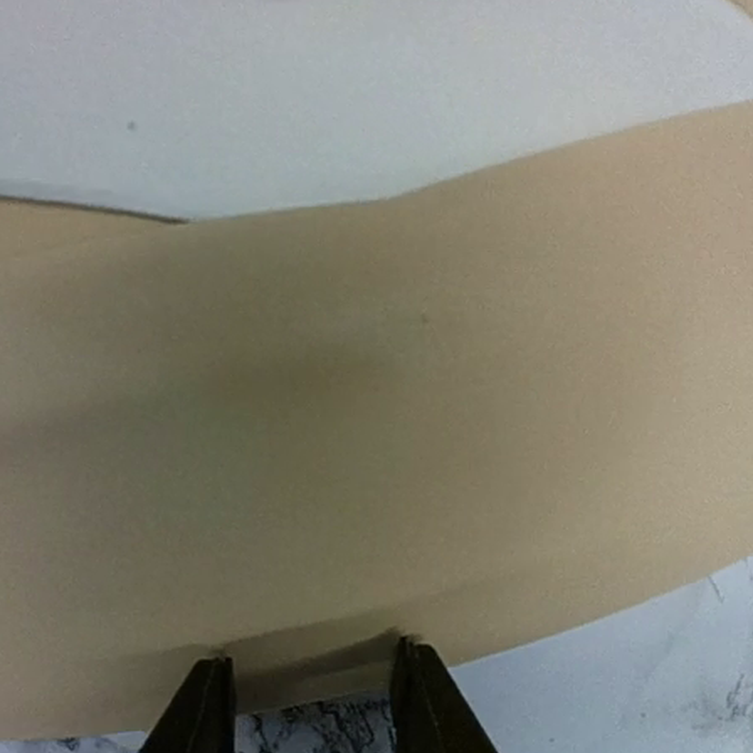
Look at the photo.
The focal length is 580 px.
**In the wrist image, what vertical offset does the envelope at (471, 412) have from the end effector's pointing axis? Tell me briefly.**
Just 4.4 centimeters up.

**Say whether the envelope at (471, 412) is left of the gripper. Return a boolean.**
false

